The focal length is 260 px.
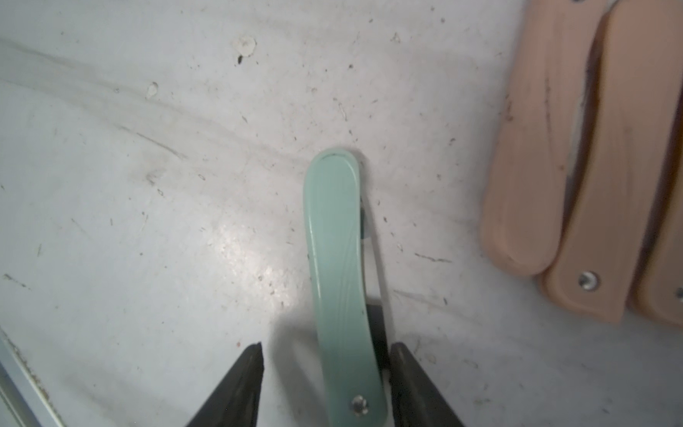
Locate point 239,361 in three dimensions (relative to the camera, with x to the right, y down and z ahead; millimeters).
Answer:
(-33, 44, 81)

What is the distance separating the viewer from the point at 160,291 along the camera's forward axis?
0.11 m

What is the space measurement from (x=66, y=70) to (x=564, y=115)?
22.0 centimetres

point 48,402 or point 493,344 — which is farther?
point 48,402

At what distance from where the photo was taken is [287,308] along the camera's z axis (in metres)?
0.10

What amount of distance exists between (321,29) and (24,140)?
0.16 metres

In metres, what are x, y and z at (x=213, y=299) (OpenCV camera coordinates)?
(-0.055, 0.034, 0.108)

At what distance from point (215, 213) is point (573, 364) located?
0.464 ft

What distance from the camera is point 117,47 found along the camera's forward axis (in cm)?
12.1

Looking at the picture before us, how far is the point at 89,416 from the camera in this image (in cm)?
11.2

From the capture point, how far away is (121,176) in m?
0.12

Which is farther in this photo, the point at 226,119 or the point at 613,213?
the point at 226,119

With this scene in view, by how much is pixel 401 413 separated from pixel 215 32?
160mm

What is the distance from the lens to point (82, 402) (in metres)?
0.11

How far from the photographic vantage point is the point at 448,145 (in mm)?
100

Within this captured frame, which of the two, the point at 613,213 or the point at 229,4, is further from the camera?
the point at 229,4

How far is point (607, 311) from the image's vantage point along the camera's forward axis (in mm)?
83

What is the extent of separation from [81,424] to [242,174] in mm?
132

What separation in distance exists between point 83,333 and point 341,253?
0.13 meters

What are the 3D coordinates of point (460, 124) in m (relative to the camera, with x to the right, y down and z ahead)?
(0.044, -0.031, 0.099)

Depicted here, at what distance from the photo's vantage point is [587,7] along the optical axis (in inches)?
3.50
